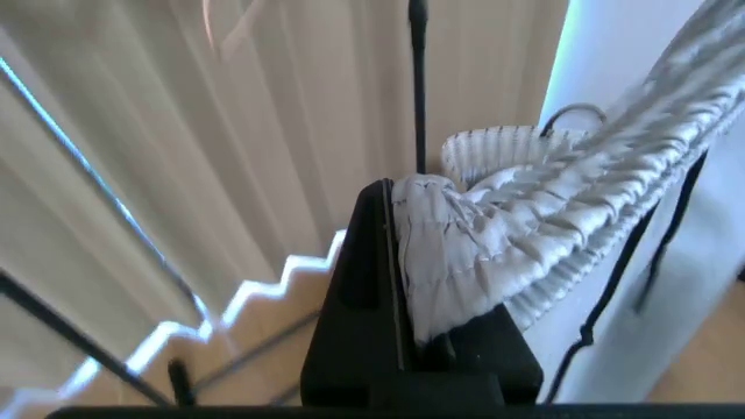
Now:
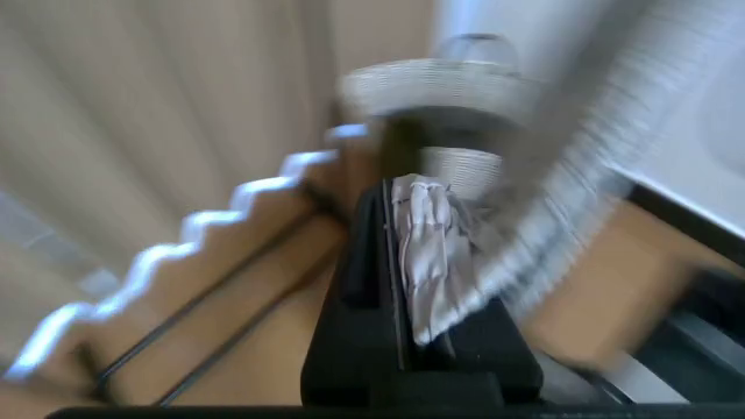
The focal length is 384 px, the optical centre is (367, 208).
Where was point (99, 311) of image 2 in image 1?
[191, 335]
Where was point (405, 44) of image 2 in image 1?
[501, 120]
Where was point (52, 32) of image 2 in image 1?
[209, 98]
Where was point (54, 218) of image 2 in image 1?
[175, 245]
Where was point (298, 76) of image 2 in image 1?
[396, 143]
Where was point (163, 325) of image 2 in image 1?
[241, 358]
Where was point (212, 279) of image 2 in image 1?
[290, 322]
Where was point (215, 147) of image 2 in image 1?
[314, 200]
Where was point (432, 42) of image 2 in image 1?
[529, 119]
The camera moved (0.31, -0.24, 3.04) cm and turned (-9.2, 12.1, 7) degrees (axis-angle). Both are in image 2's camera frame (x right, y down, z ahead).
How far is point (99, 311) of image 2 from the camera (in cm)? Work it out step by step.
In image 1: (191, 335)
Lens distortion: small
With the camera's turn undone = (191, 335) rotated by (9.2, -12.1, -7) degrees = (108, 308)
Disparity in x = 108 - 99 = 9 px, too small to triangulate
Depth ≈ 102.6 cm
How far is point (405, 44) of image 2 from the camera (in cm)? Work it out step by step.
In image 1: (501, 120)
Lens distortion: small
With the camera's turn undone = (501, 120) rotated by (9.2, -12.1, -7) degrees = (404, 47)
Disparity in y = 47 - 44 = 3 px, too small to triangulate
Depth ≈ 126.5 cm
